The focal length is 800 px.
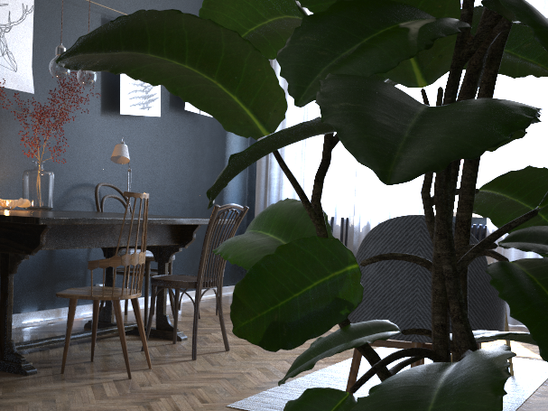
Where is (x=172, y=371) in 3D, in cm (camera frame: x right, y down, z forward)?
(-49, 80, 381)

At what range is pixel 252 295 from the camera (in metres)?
0.74

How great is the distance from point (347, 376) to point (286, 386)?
0.41m

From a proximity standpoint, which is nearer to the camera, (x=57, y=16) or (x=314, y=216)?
(x=314, y=216)

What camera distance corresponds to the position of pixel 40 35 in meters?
5.01

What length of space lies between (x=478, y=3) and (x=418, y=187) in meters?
1.60

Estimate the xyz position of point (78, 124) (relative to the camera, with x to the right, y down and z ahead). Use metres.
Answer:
(-1.30, -0.54, 5.35)

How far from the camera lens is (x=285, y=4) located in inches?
39.8

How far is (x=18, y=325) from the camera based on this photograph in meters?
4.87

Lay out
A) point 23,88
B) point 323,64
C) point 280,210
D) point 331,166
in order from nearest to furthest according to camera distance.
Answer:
point 323,64, point 280,210, point 23,88, point 331,166

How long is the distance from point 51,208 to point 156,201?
1.51 metres

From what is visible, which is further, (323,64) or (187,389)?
(187,389)

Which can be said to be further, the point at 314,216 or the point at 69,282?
the point at 69,282

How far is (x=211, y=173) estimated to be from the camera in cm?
681

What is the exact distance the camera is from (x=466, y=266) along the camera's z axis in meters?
0.67

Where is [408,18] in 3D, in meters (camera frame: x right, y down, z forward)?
(0.11, -0.15, 0.65)

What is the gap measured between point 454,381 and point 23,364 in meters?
3.38

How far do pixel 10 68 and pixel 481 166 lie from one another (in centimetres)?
376

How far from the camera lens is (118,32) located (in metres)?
0.71

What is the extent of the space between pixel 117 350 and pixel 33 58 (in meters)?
1.94

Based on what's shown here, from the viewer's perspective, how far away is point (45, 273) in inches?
201

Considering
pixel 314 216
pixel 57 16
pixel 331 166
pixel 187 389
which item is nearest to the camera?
pixel 314 216

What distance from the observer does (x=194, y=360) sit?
161 inches
